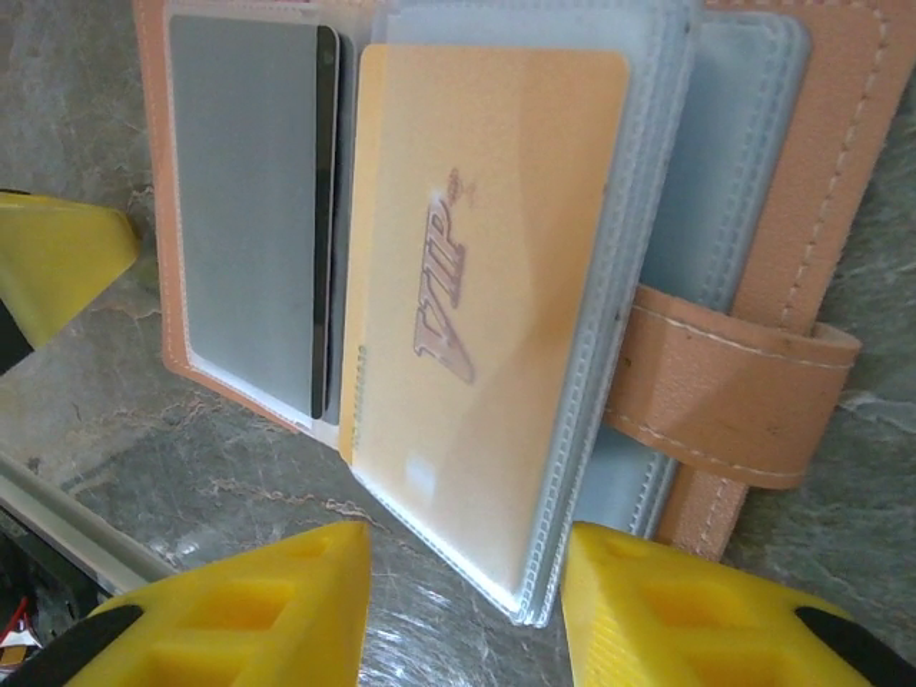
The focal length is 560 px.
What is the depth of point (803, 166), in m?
0.074
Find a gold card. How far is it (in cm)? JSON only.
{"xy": [484, 143], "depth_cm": 8.0}
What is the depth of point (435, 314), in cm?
9.2
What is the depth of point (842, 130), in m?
0.072
